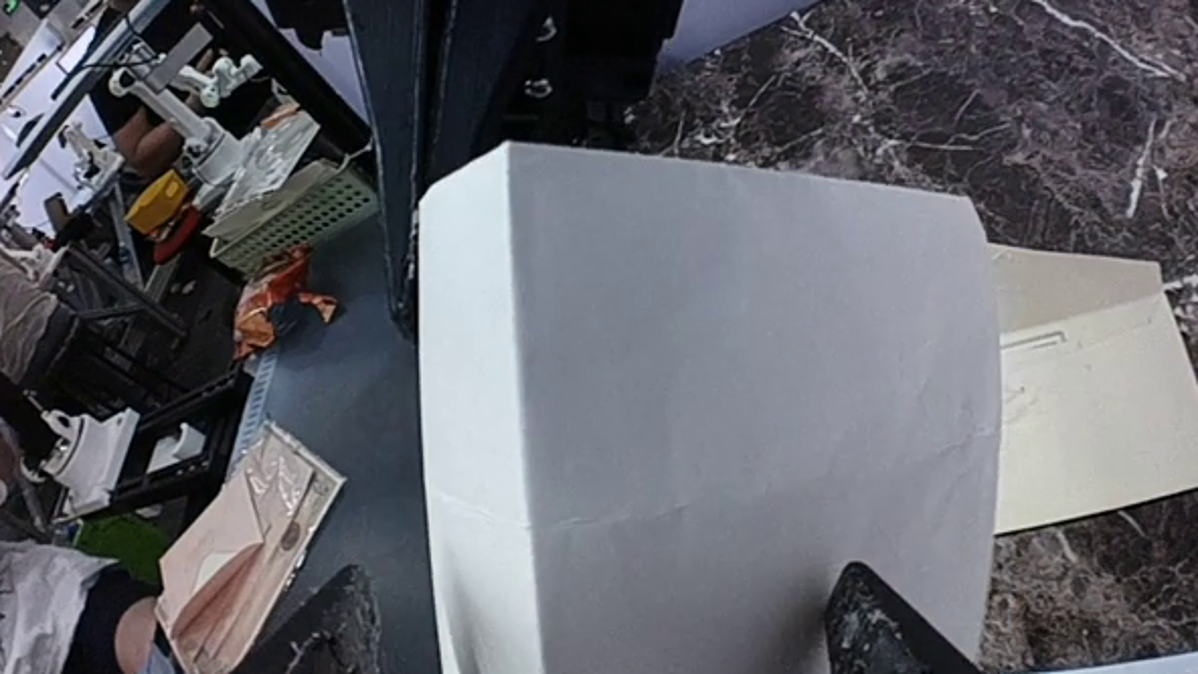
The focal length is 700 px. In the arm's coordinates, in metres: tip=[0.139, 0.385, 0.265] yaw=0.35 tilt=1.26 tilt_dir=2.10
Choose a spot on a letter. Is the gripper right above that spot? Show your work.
Letter: at (721, 436)
Going straight down, the gripper lands at: (602, 604)
Gap right in the picture ≈ 0.023 m
Gap up in the picture ≈ 0.017 m
Picture right, in the arm's axes = (cos(yaw), sin(yaw)) = (cos(0.35), sin(0.35)) = (0.939, 0.343)
Picture up, in the arm's axes = (-sin(yaw), cos(yaw)) = (-0.343, 0.939)
Move = gap right · picture right + gap up · picture up = 0.023 · (0.939, 0.343) + 0.017 · (-0.343, 0.939) = (0.016, 0.024) m
New position = tip + move = (0.139, 0.385) + (0.016, 0.024) = (0.155, 0.409) m
Length of the move = √(0.016² + 0.024²) = 0.029 m
Lined up (within 0.02 m)? 0.029 ≥ 0.02, so no
